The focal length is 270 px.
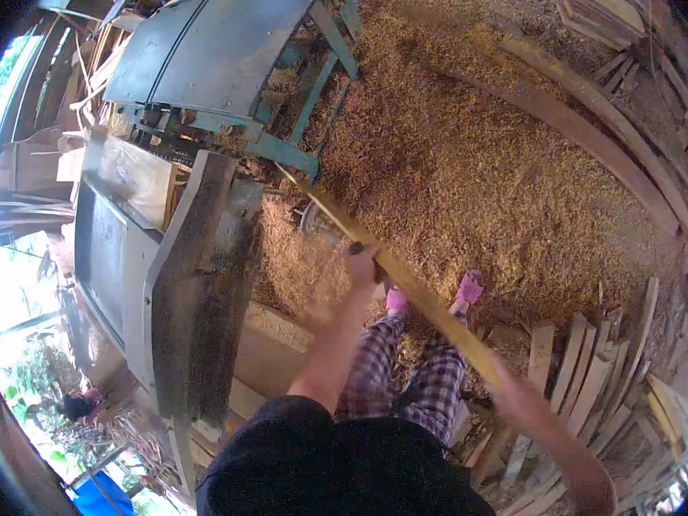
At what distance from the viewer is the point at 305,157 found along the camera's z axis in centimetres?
105.4

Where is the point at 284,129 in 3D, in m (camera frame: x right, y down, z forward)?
(-0.214, -0.452, 0.837)

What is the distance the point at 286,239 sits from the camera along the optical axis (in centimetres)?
126.5

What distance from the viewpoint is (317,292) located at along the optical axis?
4.269 ft

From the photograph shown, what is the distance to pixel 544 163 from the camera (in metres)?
0.89

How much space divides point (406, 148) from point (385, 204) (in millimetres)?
266

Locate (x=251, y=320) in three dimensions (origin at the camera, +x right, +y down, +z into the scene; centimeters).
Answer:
(-48.5, 32.8, 130.6)

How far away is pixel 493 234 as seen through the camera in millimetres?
1003

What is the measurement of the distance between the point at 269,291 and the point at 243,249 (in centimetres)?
90.6

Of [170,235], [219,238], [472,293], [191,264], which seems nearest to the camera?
[170,235]

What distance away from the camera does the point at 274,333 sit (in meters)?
1.30

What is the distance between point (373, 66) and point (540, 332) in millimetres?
1418

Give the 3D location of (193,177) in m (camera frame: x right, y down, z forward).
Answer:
(-0.221, -0.117, 0.331)

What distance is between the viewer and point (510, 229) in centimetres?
98.0

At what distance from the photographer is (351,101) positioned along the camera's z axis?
1012 mm

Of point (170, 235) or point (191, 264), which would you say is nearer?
point (170, 235)

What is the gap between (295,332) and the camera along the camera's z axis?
1302 mm

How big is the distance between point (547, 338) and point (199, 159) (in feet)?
4.59

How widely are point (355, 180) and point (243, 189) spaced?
0.49 m

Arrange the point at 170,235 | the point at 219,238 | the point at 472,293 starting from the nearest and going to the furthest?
1. the point at 170,235
2. the point at 219,238
3. the point at 472,293

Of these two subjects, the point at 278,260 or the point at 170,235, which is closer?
the point at 170,235

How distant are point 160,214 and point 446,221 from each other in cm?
101.5
